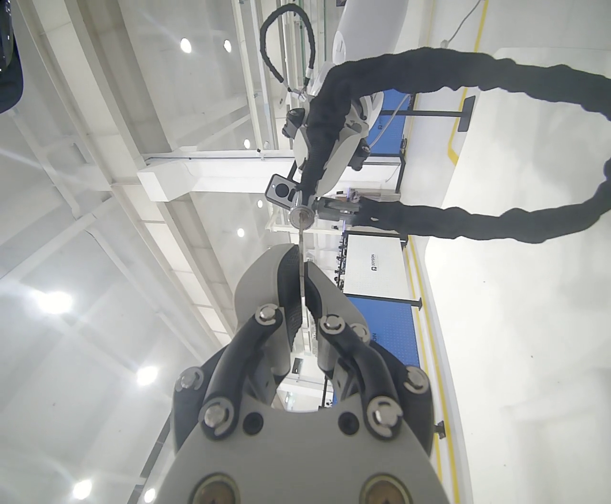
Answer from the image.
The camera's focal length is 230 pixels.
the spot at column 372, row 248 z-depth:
3765 mm
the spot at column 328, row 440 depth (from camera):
56 mm
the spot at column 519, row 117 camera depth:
354 mm
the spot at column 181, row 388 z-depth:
72 mm
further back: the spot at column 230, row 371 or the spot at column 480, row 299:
the spot at column 480, row 299
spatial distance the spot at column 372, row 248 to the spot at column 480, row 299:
3439 mm
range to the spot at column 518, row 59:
342 mm
